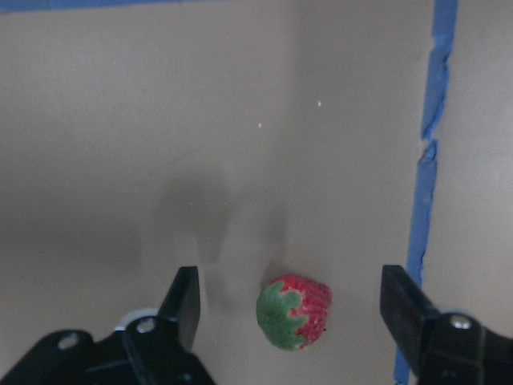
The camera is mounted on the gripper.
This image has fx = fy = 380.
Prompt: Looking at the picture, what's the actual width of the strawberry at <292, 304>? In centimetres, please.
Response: 3.0

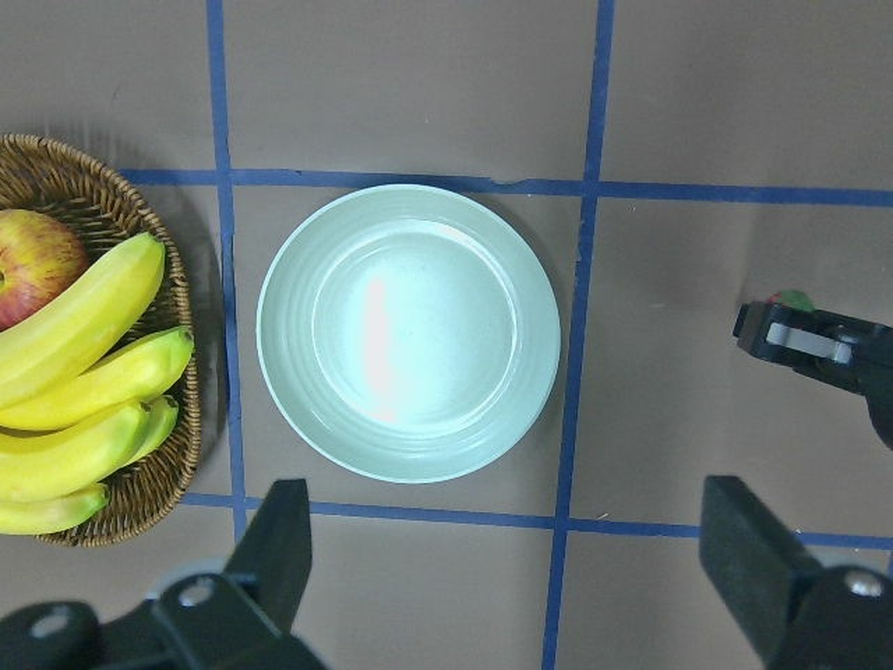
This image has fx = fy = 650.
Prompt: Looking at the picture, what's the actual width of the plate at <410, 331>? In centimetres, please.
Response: 19.6

